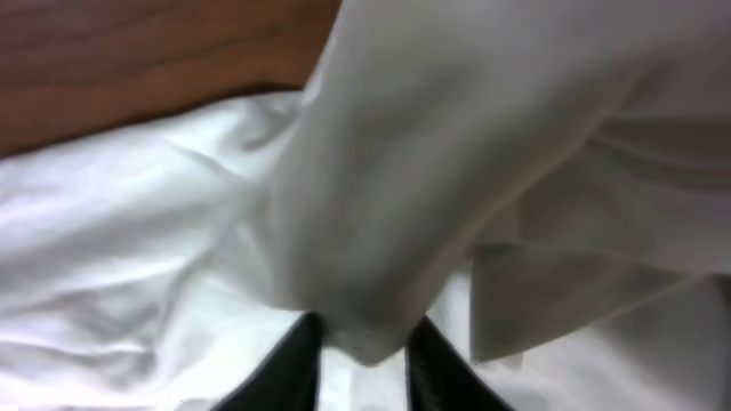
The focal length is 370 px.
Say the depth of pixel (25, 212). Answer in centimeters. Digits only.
16.6
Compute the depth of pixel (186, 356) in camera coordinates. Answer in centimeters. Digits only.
17.4
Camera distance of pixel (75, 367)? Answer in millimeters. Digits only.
182
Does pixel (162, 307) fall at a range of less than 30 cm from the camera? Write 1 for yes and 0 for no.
1
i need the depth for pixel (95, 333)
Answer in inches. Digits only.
7.0
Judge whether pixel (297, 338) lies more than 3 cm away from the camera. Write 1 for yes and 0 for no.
1
